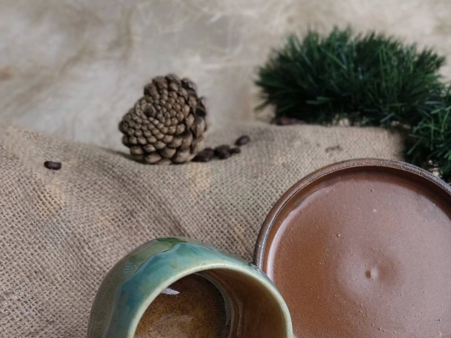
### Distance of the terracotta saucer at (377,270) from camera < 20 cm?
No

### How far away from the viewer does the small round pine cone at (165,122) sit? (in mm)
601 mm

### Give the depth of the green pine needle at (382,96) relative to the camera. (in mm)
644 mm

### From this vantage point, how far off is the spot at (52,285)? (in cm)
55.2 cm

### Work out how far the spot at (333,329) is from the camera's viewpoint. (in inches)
20.9 in

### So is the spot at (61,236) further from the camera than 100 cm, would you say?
No

